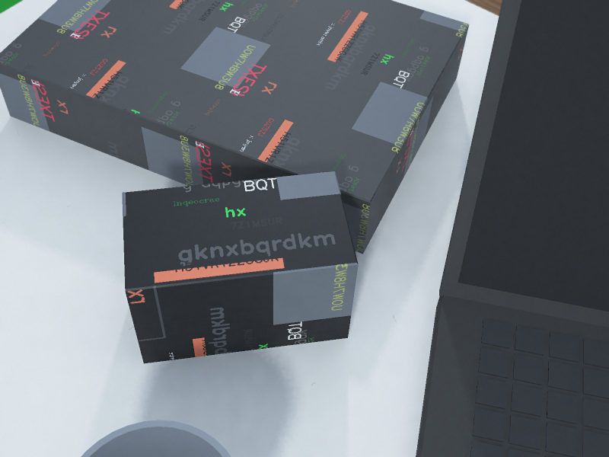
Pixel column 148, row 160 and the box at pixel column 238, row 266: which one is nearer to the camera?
The box at pixel column 238, row 266, it seems.
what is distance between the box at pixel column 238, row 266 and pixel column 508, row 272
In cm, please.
I get 16.2 centimeters.
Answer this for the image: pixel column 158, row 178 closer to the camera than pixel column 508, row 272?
no
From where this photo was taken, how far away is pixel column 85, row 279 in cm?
I'd say 49.5 centimeters.
